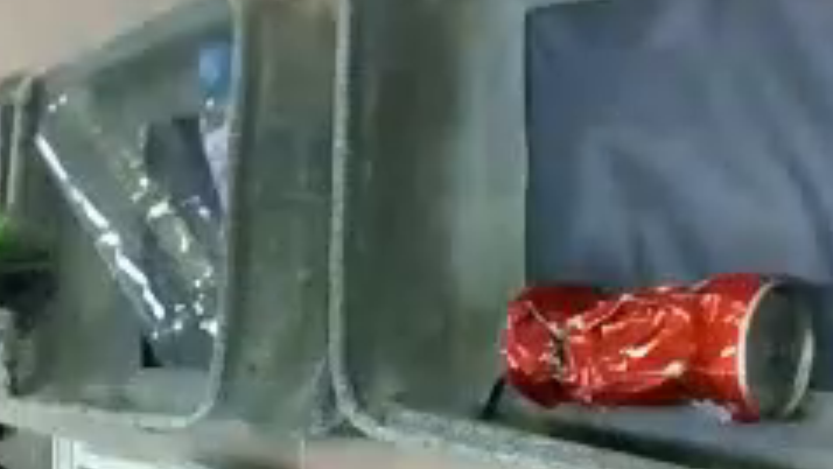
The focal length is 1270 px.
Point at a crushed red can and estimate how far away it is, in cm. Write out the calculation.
Pixel: (722, 341)
Edge pixels: (658, 288), (658, 404)
Span in the image = 404 − 288 = 116 px
Actual span ≈ 4.3 cm
Distance = focal length × actual span / span in the image = 1270 × 4.3 / 116 = 47.1 cm
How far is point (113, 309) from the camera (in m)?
0.84
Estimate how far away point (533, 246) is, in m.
0.56
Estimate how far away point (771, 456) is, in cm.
45.8
